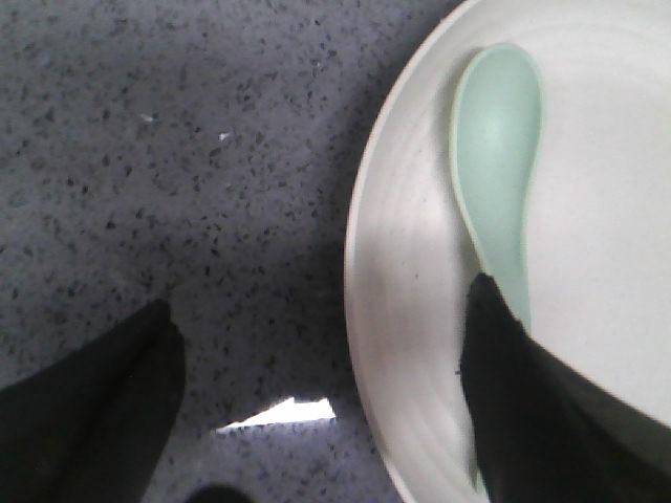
Input: Depth to the point at (123, 354), please. Use millimetres. Spell it out.
Output: eighty-eight millimetres
Input: Where along the depth axis is the point at (96, 150), counting from the camera, in millimetres? Spell it out.
Output: one hundred sixty-seven millimetres
Input: I need to know if the point at (268, 196) is closer than 300 millimetres to the camera. (Y/N)
Output: Y
Input: distance from camera to the point at (58, 235), in millimetres? Spell it out.
Output: one hundred sixty-two millimetres
